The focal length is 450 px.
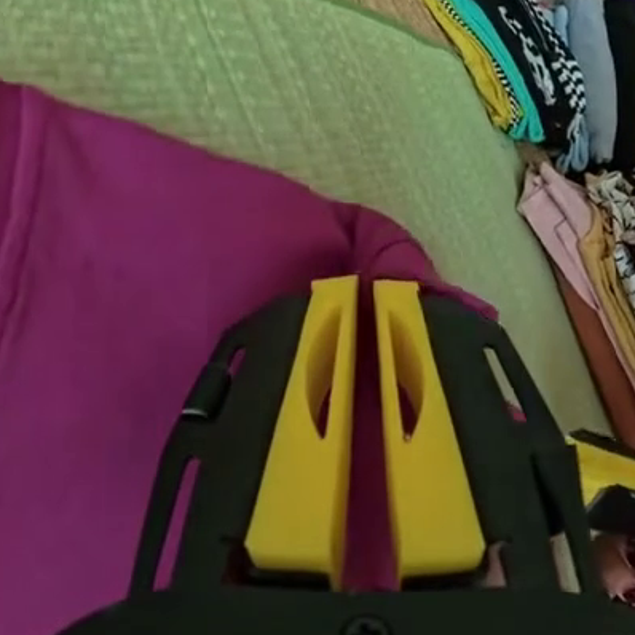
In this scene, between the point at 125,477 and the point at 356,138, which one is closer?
the point at 125,477

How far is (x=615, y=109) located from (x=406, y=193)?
0.921m

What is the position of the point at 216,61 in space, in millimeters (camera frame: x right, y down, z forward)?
(-64, -152, 244)

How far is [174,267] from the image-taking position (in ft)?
0.576

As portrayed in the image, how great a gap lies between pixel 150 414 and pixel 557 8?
47.83 inches

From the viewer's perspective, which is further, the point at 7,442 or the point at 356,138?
the point at 356,138

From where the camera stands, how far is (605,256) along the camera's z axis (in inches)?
22.43

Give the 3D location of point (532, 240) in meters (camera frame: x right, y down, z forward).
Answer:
(0.314, -0.113, 0.608)

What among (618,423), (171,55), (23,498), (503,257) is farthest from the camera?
(618,423)

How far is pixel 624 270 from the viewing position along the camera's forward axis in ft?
1.739

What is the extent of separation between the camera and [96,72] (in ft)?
0.596

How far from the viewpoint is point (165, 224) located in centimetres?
17.5

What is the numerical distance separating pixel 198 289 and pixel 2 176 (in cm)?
8.6

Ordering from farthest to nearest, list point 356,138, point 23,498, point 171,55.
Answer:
point 356,138
point 171,55
point 23,498

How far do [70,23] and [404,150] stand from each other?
0.301 m

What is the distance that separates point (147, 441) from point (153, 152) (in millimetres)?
115

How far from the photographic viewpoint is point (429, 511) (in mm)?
68

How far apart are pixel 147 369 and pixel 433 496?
12.8 cm

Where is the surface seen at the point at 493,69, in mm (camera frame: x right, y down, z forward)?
(282, -409, 636)

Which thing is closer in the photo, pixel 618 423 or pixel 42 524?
pixel 42 524

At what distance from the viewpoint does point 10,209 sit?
5.04 inches

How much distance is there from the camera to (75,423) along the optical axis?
0.145 metres

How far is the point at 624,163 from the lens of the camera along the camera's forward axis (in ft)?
3.088
